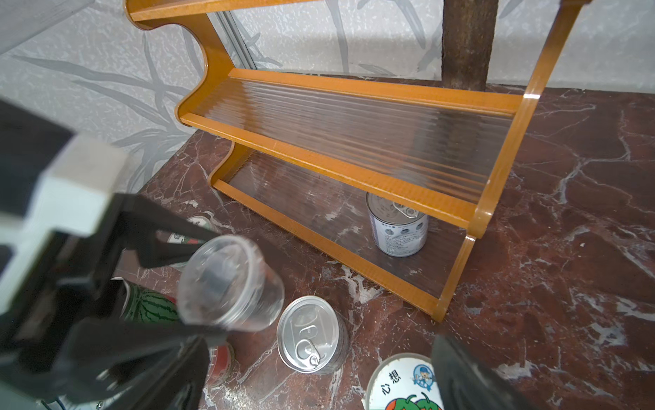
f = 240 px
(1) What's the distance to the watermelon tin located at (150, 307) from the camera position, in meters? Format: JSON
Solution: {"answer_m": 0.317}
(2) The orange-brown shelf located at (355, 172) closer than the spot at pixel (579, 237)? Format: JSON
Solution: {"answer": true}
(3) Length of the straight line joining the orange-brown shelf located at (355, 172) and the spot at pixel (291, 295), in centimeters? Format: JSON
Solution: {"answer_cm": 21.5}
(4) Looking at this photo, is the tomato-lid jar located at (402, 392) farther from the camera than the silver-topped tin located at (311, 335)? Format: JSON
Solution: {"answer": false}
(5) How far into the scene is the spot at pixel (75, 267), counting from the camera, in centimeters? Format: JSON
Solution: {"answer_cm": 13.2}
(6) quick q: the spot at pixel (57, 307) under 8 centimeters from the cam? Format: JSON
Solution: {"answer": false}
